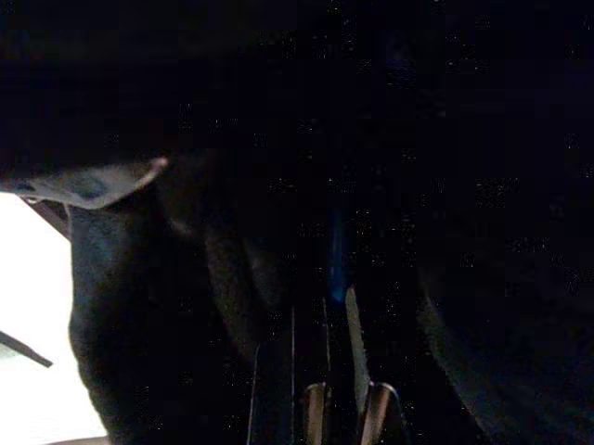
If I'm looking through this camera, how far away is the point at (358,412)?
6.4 centimetres from the camera.
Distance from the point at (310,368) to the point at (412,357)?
About 1.9 centimetres apart.
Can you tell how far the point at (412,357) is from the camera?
It's 6.6 centimetres away.
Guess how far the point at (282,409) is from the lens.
It's roughly 5.7 centimetres from the lens.
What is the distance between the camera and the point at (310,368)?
Around 6.1 centimetres.
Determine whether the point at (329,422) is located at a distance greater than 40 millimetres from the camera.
yes
